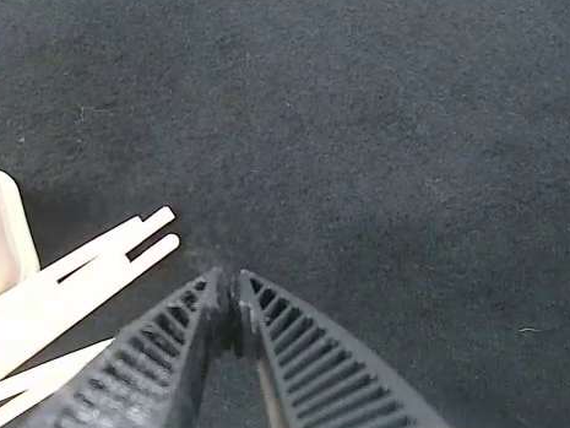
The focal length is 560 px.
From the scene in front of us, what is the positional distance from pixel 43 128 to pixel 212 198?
88mm

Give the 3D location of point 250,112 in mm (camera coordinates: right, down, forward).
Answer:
(-14, -42, 228)

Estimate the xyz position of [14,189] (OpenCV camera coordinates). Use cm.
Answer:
(-11.0, -1.0, 22.5)

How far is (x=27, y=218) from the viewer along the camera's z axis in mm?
225

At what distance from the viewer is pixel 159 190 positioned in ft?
0.722

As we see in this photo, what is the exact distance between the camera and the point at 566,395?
0.169 m

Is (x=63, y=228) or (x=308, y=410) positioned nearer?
(x=308, y=410)

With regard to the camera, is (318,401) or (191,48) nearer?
(318,401)

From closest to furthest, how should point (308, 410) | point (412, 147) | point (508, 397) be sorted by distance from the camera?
point (308, 410) < point (508, 397) < point (412, 147)

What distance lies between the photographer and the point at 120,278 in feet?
0.675

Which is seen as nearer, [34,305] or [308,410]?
[308,410]

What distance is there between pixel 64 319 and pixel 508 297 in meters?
0.154

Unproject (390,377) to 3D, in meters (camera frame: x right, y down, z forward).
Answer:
(0.018, 0.028, 0.096)

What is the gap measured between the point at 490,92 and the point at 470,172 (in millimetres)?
35

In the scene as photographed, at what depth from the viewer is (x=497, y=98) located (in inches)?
8.34

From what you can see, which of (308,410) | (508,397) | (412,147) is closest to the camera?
(308,410)

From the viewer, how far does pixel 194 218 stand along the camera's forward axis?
213mm

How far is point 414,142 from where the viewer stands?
0.691 feet

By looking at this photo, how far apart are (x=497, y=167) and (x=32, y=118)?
19.5cm

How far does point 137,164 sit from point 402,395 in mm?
164

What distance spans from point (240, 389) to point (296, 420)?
10.0cm

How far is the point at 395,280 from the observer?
191 mm

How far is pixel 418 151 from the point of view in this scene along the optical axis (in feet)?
0.685
